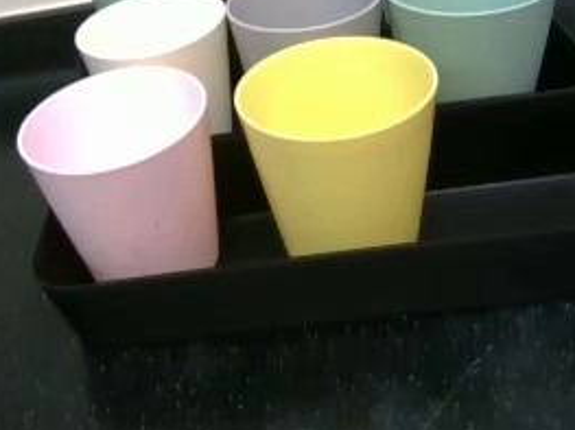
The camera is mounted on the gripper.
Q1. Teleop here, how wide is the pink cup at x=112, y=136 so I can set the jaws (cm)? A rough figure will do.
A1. 6 centimetres.

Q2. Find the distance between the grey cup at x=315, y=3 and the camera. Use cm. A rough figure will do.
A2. 40 centimetres.

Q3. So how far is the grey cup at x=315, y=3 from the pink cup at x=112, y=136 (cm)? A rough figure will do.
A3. 15 centimetres.

